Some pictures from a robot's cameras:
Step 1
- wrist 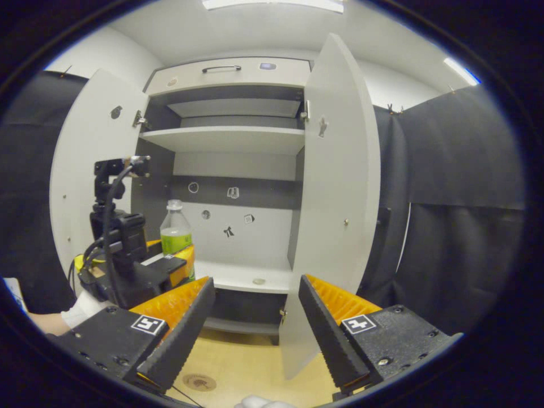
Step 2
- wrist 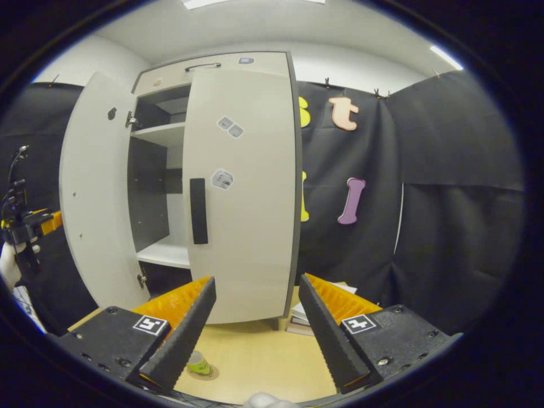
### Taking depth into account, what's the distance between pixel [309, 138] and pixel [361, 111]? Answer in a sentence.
The vector from pixel [309, 138] to pixel [361, 111] has a length of 44.6 cm.

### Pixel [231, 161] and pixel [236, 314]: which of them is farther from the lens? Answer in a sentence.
In this photo, of pixel [231, 161] and pixel [236, 314], the more distant one is pixel [236, 314].

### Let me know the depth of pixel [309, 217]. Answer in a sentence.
The camera sees pixel [309, 217] at a depth of 98.5 cm.

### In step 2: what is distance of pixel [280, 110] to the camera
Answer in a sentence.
Pixel [280, 110] appears at a camera distance of 39.2 cm.

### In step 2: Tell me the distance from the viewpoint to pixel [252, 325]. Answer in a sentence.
From the lens, pixel [252, 325] is about 54.7 cm away.

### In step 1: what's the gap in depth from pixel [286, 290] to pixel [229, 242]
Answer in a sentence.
The offset in depth of pixel [229, 242] relative to pixel [286, 290] is 24.9 cm.

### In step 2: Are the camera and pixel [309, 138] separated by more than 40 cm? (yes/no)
Yes

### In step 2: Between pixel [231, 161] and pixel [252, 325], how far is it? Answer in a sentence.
distance from pixel [252, 325] to pixel [231, 161] is roughly 65.2 cm

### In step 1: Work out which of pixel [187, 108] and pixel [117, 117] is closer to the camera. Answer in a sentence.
Comparing pixel [187, 108] and pixel [117, 117], the smaller distance from the camera belongs to pixel [117, 117].

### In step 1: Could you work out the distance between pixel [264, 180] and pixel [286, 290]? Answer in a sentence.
The distance of pixel [264, 180] from pixel [286, 290] is about 44.5 cm.

